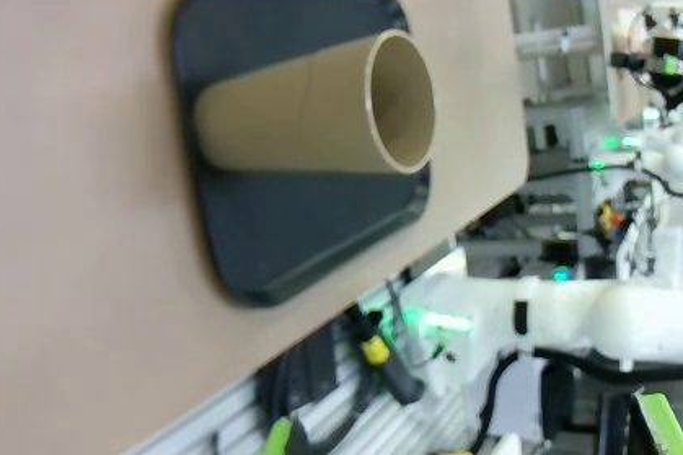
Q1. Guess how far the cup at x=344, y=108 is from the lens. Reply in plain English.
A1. 32.4 centimetres or so.

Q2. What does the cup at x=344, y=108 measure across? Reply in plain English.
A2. It measures about 7.2 centimetres.

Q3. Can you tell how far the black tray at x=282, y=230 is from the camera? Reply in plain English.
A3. The camera is 48.6 centimetres from the black tray at x=282, y=230.

